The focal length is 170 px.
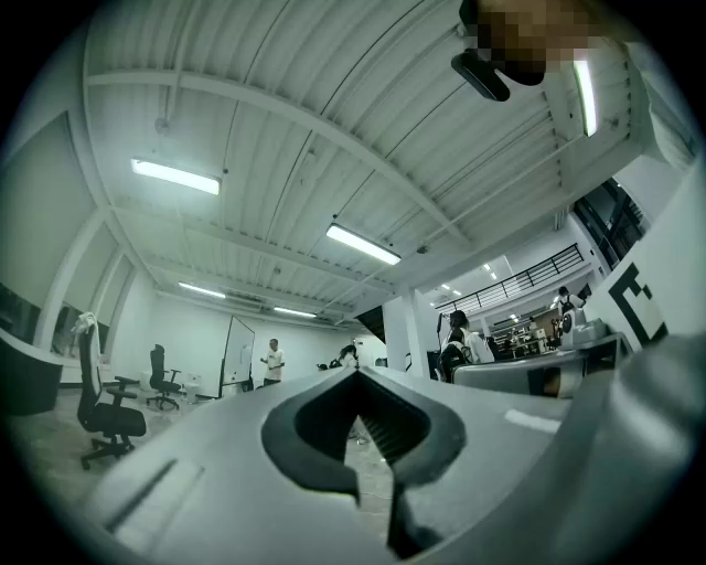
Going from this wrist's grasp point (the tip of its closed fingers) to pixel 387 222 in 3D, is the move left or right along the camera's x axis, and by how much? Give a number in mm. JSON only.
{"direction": "right", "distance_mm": 431}

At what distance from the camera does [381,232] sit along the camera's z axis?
91.21 inches

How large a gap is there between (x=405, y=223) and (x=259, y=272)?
9.333 feet

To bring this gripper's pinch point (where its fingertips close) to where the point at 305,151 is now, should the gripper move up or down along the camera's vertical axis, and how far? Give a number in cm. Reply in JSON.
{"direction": "up", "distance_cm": 129.0}

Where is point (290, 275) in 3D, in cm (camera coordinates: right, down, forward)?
(-132.4, -16.0, 328.2)

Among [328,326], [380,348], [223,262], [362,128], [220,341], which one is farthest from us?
[380,348]

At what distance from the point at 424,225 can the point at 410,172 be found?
85.6 cm

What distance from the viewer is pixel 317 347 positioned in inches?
206.92

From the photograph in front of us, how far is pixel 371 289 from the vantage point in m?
4.00

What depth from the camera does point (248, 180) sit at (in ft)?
4.86

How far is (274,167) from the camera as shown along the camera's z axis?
4.610 ft

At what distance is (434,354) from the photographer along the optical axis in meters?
3.14

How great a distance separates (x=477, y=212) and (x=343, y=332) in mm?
5338

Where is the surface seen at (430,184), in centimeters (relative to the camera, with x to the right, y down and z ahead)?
(85.5, -111.6, 163.5)

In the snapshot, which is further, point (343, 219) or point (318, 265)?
point (318, 265)

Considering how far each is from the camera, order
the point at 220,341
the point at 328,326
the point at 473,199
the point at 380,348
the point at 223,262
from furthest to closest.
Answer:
the point at 380,348 → the point at 328,326 → the point at 220,341 → the point at 223,262 → the point at 473,199

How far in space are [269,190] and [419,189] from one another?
5.475 ft

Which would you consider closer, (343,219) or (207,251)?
(343,219)

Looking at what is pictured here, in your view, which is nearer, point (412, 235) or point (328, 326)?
point (412, 235)

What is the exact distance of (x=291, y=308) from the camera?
14.835ft

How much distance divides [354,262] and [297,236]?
110.2cm

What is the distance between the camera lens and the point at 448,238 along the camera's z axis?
95.70 inches

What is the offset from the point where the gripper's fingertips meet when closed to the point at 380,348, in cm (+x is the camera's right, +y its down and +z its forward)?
(89.8, 234.0, 573.6)

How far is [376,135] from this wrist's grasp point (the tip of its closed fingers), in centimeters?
176.1

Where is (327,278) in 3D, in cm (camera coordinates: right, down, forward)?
(-59.2, -9.4, 345.3)

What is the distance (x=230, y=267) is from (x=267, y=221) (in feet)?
5.57

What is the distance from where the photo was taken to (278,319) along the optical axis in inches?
183.18
